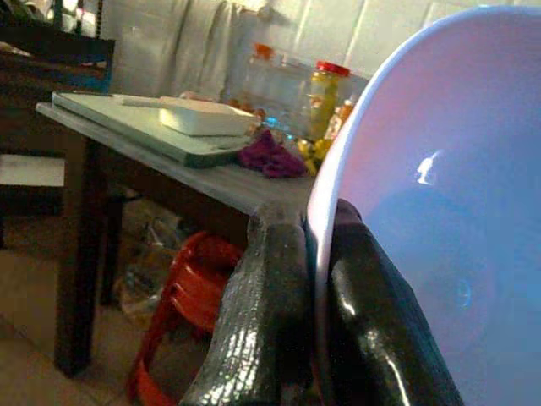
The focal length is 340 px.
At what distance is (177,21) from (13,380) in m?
1.219

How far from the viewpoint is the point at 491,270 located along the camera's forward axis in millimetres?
142

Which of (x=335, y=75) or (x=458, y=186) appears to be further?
(x=335, y=75)

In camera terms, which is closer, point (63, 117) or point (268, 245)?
point (268, 245)

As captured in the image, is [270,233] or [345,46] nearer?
[270,233]

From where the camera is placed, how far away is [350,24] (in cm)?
103.1

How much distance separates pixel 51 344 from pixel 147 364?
0.346 meters

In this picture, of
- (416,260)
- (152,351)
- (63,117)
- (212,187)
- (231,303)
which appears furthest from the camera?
(152,351)

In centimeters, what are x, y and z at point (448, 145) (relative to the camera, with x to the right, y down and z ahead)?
(7.1, -2.0, 13.4)

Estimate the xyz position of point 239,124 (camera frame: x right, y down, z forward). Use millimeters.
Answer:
(-64, -161, 774)

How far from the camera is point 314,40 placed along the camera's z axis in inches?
42.81

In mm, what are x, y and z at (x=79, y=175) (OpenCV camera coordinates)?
(-394, -43, 713)

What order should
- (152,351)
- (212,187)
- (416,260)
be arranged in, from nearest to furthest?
(416,260) → (212,187) → (152,351)

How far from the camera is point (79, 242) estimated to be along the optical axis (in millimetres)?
780

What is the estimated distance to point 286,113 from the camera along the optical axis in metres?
1.073

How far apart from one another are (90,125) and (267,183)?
0.340 meters

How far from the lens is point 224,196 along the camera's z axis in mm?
499

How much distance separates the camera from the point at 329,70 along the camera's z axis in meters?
0.998

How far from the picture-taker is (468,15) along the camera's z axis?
84 mm

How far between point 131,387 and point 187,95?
2.653 feet

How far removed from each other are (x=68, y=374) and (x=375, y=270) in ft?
3.739

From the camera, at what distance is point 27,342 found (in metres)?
0.990

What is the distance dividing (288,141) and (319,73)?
26.6cm
